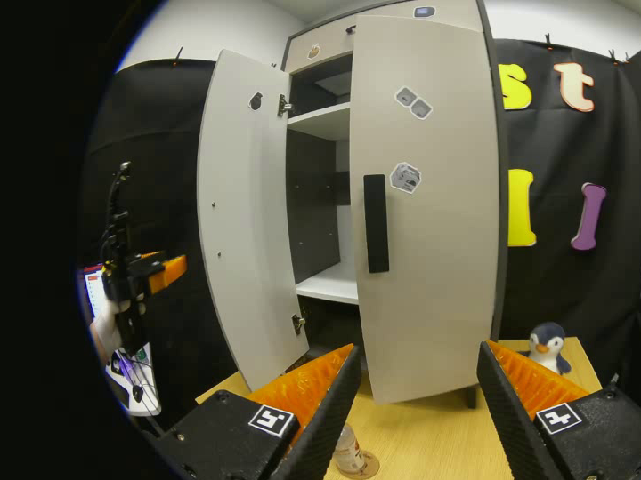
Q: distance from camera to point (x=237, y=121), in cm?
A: 48.1 cm
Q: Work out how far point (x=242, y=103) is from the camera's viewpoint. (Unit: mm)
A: 476 mm
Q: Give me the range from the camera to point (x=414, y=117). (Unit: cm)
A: 35.0 cm
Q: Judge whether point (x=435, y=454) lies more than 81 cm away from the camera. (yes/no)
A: no
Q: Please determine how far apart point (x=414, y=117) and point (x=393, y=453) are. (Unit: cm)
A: 72.2 cm
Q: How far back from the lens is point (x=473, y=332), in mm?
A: 391 mm
